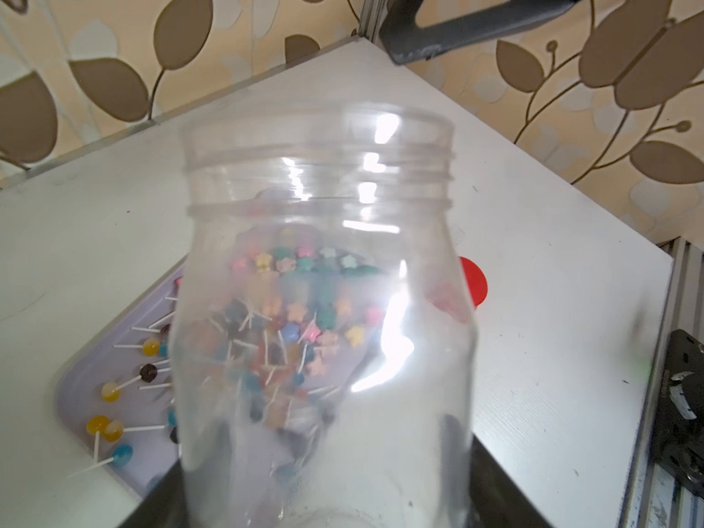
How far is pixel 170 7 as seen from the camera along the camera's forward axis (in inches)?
15.40

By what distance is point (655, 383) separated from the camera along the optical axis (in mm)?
412

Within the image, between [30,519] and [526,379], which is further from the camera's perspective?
[526,379]

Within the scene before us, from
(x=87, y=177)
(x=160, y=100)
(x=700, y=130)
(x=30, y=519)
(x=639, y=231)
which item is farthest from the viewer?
(x=639, y=231)

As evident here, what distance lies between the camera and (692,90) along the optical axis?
18.71 inches

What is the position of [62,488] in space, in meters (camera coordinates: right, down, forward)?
(-0.227, 0.164, 0.234)

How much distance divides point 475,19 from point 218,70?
18.96 inches

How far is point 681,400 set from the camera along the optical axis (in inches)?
15.17

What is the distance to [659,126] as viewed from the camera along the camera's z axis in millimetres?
518

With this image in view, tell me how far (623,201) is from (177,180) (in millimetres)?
759

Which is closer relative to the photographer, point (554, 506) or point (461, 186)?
point (554, 506)

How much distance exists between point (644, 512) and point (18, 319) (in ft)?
2.11

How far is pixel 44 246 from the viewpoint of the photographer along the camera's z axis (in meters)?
0.32

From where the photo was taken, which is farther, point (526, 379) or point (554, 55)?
point (554, 55)

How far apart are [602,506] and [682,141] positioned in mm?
524

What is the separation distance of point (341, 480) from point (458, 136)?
60.7 cm

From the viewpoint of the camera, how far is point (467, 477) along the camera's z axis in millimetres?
81

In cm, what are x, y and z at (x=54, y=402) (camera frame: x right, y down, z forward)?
(-25.7, 11.1, 25.7)

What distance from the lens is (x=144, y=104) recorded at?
1.425 feet

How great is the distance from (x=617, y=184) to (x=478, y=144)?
266 millimetres

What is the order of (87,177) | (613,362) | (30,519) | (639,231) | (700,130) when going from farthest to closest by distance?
(639,231) > (700,130) > (613,362) > (87,177) > (30,519)

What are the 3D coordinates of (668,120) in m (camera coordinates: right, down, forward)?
(0.495, -0.212, 0.508)

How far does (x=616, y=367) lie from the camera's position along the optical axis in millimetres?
409
